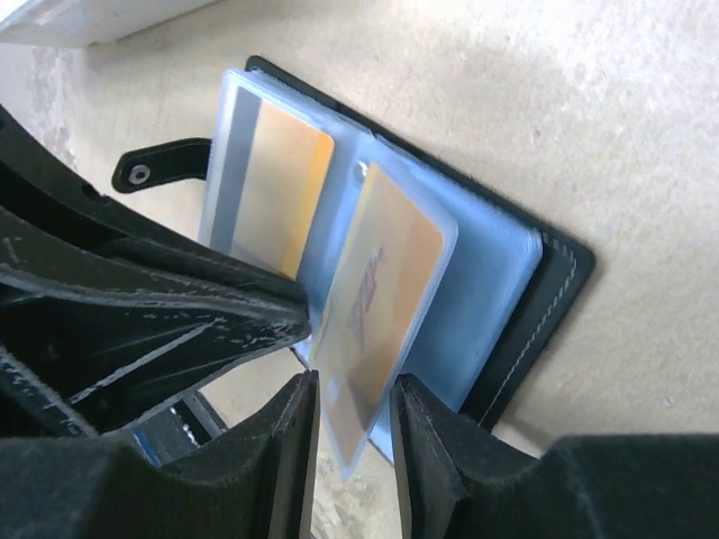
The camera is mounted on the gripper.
- nearer to lens (the point at column 203, row 357 / the point at column 536, row 215): the point at column 536, row 215
- depth of the point at column 449, row 339: 14.5 cm
- camera depth of the point at column 109, row 162: 33.5 cm
- the point at column 164, row 261 depth (from camera): 15.3 cm
- the point at column 374, row 66 or the point at column 569, row 409 in front: the point at column 569, row 409
